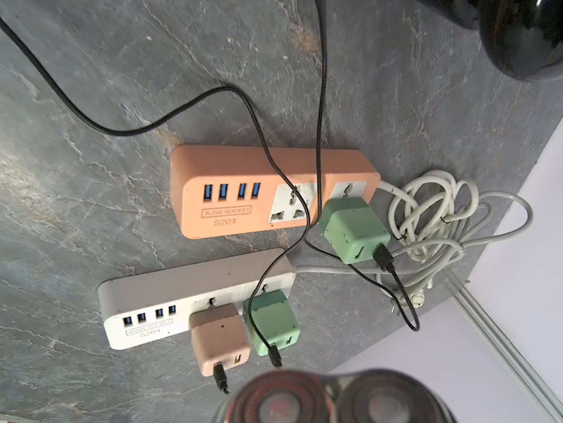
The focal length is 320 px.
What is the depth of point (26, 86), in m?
0.145
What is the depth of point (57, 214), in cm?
19.1
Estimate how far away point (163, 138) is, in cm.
19.1
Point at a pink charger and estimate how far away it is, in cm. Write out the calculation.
Pixel: (218, 340)
Edge pixels: (209, 309), (228, 368)
Size in pixels = √((228 − 209)² + (368 − 309)²) = 62 px
Physical size ≈ 4.9 cm
Depth = focal length × physical size / size in pixels = 320 × 4.9 / 62 = 25.3 cm
